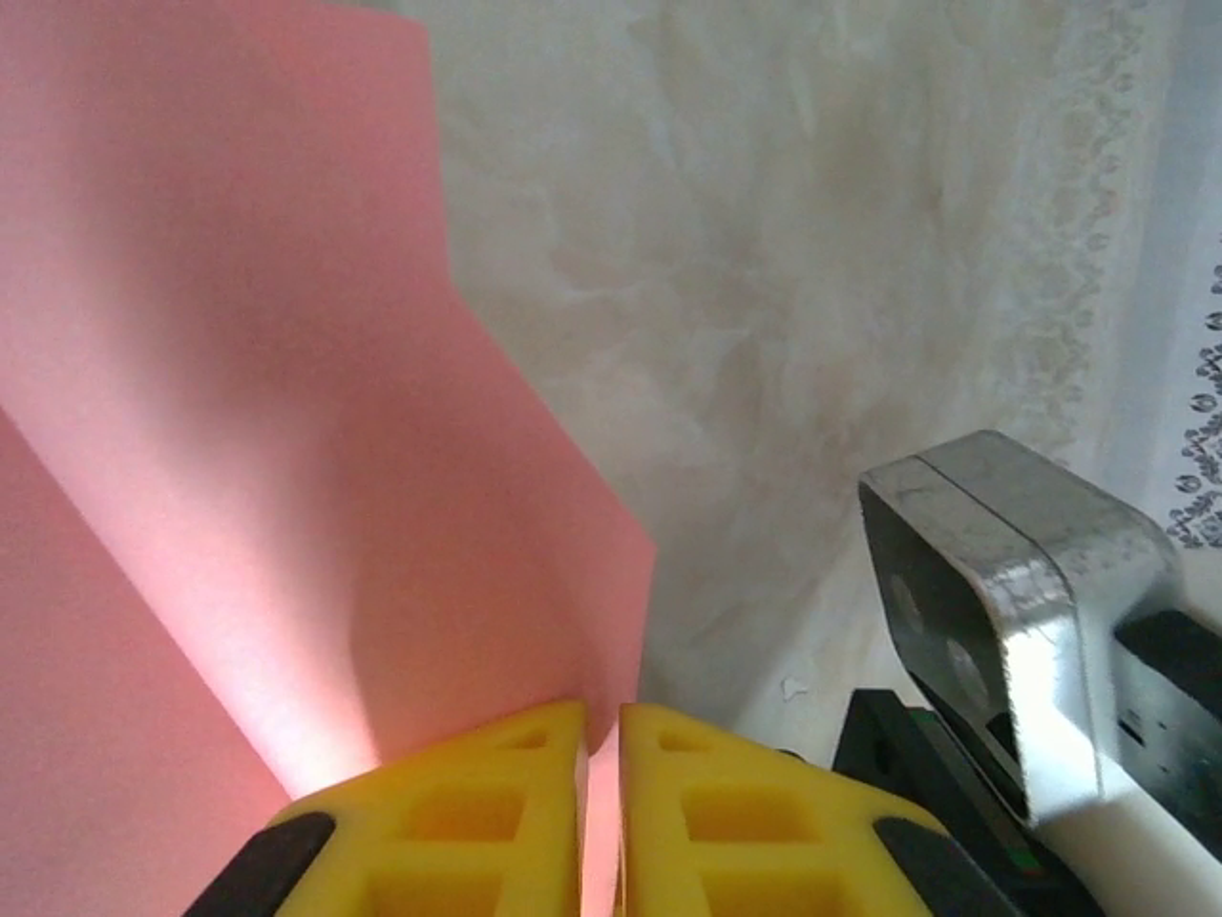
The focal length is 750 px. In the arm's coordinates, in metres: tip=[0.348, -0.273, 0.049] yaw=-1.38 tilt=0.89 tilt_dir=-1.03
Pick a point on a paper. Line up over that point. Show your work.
Paper: at (287, 383)
Going straight down, the gripper lands at: (511, 695)
Error right in the image ≈ -0.024 m
Error up in the image ≈ 0.044 m
Image right, in the arm's axes = (cos(yaw), sin(yaw)) = (cos(-1.38), sin(-1.38)) = (0.190, -0.982)
Image up, in the arm's axes = (-sin(yaw), cos(yaw)) = (0.982, 0.190)
Move = error right · image right + error up · image up = -0.024 · (0.190, -0.982) + 0.044 · (0.982, 0.190) = (0.039, 0.032) m
New position = tip + move = (0.348, -0.273) + (0.039, 0.032) = (0.387, -0.241) m
Distance to move = √(0.039² + 0.032²) = 0.050 m
Lined up before the move (within 0.02 m)? 0.050 ≥ 0.02, so no
